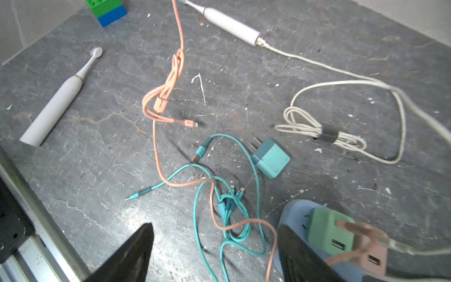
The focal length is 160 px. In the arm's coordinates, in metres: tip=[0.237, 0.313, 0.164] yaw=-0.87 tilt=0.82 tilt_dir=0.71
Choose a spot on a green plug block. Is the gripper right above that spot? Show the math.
Green plug block: pixel (324, 232)
Spot straight below the gripper: (219, 215)
Offset right in the image ≈ 0.110 m
Offset up in the image ≈ -0.011 m
Image right, in the arm's axes = (cos(yaw), sin(yaw)) = (cos(-0.87), sin(-0.87)) = (0.645, -0.764)
Image up, in the arm's axes = (-sin(yaw), cos(yaw)) = (0.764, 0.645)
Move = offset right · image right + offset up · image up = 0.110 · (0.645, -0.764) + (-0.011) · (0.764, 0.645) = (0.063, -0.091) m
Goal = tip + move = (0.237, 0.313) + (0.063, -0.091) = (0.300, 0.222) m
Length of the move = √(0.063² + (-0.091)²) = 0.111 m
Lined up (within 0.02 m)? 0.111 ≥ 0.02, so no
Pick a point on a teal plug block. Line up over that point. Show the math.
Teal plug block: pixel (270, 158)
Spot straight below the gripper: (219, 215)
Offset right in the image ≈ 0.075 m
Offset up in the image ≈ 0.074 m
Image right, in the arm's axes = (cos(yaw), sin(yaw)) = (cos(-0.87), sin(-0.87)) = (0.645, -0.764)
Image up, in the arm's axes = (-sin(yaw), cos(yaw)) = (0.764, 0.645)
Move = offset right · image right + offset up · image up = 0.075 · (0.645, -0.764) + 0.074 · (0.764, 0.645) = (0.105, -0.010) m
Goal = tip + move = (0.237, 0.313) + (0.105, -0.010) = (0.342, 0.303) m
Length of the move = √(0.105² + (-0.010)²) = 0.105 m
Lined up already (within 0.02 m)? 0.105 ≥ 0.02, so no
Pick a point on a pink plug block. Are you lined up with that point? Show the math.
Pink plug block: pixel (366, 253)
Spot straight below the gripper: (219, 215)
Offset right in the image ≈ 0.144 m
Offset up in the image ≈ -0.028 m
Image right, in the arm's axes = (cos(yaw), sin(yaw)) = (cos(-0.87), sin(-0.87)) = (0.645, -0.764)
Image up, in the arm's axes = (-sin(yaw), cos(yaw)) = (0.764, 0.645)
Move = offset right · image right + offset up · image up = 0.144 · (0.645, -0.764) + (-0.028) · (0.764, 0.645) = (0.071, -0.128) m
Goal = tip + move = (0.237, 0.313) + (0.071, -0.128) = (0.308, 0.185) m
Length of the move = √(0.071² + (-0.128)²) = 0.146 m
Lined up (within 0.02 m)? 0.146 ≥ 0.02, so no
